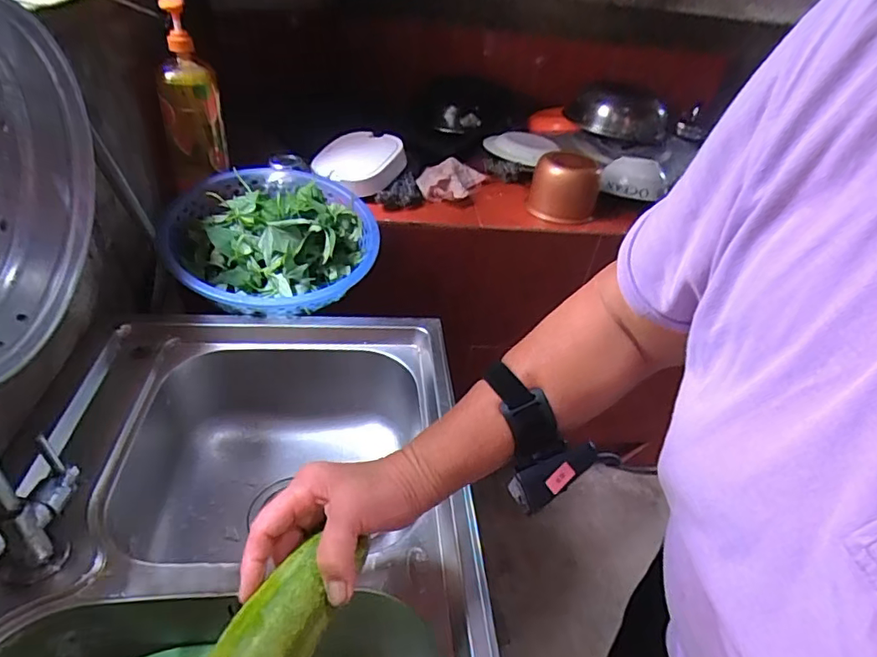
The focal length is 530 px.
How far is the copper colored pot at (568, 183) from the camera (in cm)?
101.9
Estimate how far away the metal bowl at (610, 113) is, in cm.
141.6
